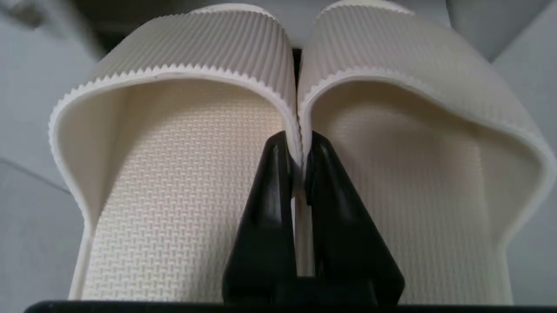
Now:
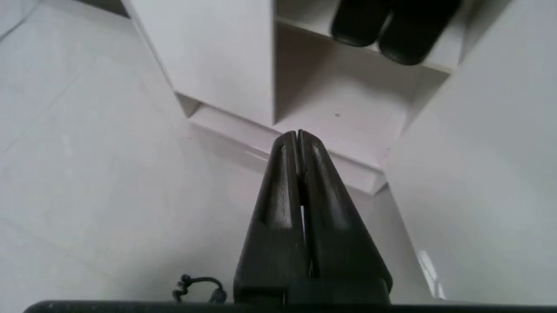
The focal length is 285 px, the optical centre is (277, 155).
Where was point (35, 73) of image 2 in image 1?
out of view
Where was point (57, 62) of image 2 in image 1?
out of view
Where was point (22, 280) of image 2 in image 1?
out of view
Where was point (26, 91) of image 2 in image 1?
out of view
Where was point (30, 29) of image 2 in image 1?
out of view
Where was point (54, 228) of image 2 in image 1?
out of view
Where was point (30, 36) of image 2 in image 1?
out of view
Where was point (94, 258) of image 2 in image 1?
out of view
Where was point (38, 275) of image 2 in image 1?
out of view
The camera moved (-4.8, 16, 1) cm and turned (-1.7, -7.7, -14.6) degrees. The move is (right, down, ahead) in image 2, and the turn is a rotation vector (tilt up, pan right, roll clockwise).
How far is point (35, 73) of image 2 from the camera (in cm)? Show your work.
In image 1: out of view, so can't triangulate
Estimated depth ≈ 96.2 cm
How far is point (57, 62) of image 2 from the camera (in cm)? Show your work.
In image 1: out of view, so can't triangulate
Estimated depth ≈ 97.3 cm
